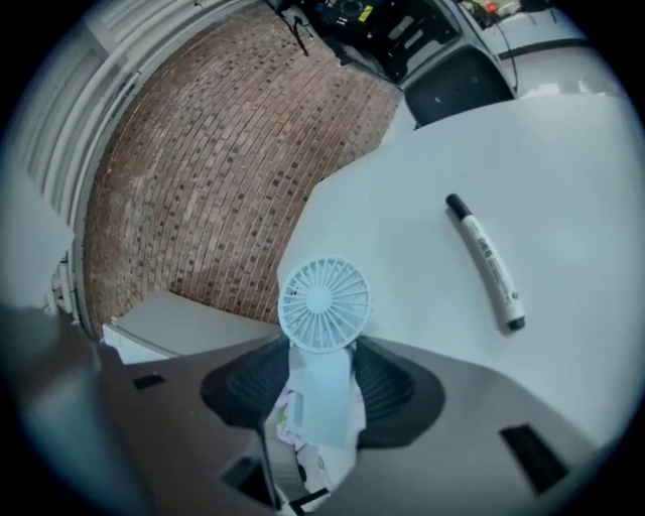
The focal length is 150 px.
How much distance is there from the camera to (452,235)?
0.440ft

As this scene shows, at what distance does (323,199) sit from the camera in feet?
2.063

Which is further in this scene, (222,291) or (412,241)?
(222,291)

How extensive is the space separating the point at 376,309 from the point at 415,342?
0.069 m

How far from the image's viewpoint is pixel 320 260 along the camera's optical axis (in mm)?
116

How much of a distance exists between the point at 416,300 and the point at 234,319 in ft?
3.731

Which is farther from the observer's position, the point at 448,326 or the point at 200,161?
the point at 200,161

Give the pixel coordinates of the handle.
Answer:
(325, 388)

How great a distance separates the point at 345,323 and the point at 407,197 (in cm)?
21.0

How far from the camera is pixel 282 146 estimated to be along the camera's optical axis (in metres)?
0.915

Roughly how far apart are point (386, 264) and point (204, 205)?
114.3cm

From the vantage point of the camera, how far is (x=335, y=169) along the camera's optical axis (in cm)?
108.7

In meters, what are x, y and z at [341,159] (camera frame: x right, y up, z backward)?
(0.133, 0.795, -1.083)

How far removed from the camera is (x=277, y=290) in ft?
3.778

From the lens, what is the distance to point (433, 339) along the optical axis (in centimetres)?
11.7

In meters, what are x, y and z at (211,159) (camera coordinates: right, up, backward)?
(-0.755, 0.666, -0.768)

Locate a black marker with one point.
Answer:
(486,264)

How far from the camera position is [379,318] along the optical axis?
0.184 metres

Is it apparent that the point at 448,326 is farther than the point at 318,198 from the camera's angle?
No
